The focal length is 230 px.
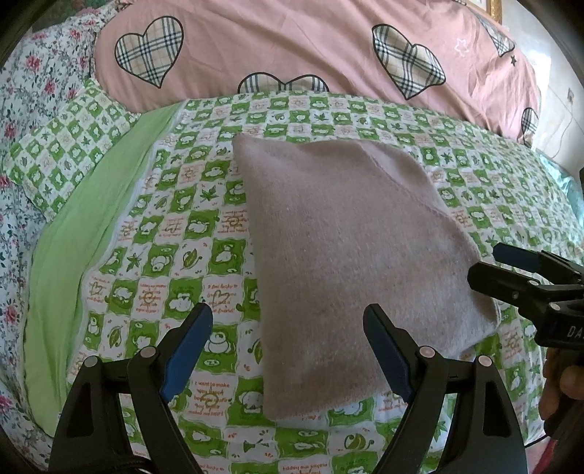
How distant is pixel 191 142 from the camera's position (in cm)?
34.8

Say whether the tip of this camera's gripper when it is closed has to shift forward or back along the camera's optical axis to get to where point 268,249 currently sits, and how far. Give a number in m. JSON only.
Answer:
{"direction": "forward", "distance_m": 0.040}

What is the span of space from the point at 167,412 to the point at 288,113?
17.81 inches

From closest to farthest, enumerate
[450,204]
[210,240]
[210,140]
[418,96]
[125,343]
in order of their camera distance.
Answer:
[125,343] < [210,240] < [450,204] < [210,140] < [418,96]

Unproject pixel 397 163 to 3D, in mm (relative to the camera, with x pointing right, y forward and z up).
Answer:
(144, 259, 107)

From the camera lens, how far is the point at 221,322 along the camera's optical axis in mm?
192

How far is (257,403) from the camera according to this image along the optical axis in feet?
0.48

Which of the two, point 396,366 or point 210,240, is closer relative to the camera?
point 396,366

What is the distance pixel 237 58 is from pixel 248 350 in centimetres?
52.2

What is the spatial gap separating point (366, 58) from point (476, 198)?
0.37 m

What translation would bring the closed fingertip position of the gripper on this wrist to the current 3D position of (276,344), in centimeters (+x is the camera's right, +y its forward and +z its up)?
(-0.8, 1.3, -3.3)

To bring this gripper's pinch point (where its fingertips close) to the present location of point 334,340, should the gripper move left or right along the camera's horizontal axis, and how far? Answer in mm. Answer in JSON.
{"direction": "right", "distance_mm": 31}

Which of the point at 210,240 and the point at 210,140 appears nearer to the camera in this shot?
the point at 210,240

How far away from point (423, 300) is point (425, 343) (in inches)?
1.40

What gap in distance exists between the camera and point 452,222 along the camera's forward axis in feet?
0.62

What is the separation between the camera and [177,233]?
0.25m

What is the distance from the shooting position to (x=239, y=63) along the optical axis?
35.9 cm

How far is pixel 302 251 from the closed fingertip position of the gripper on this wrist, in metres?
0.05

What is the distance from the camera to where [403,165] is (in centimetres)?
25.8

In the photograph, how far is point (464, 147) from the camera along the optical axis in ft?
1.07

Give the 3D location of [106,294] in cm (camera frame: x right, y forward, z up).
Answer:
(-21.2, 19.5, -5.9)

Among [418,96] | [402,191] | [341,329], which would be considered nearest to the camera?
[341,329]

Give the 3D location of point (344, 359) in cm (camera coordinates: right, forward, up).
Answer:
(3.8, 13.6, -7.8)

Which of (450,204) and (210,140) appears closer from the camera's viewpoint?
(450,204)

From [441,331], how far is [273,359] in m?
0.14

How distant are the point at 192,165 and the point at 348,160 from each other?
0.23m

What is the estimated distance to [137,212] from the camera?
0.28 metres
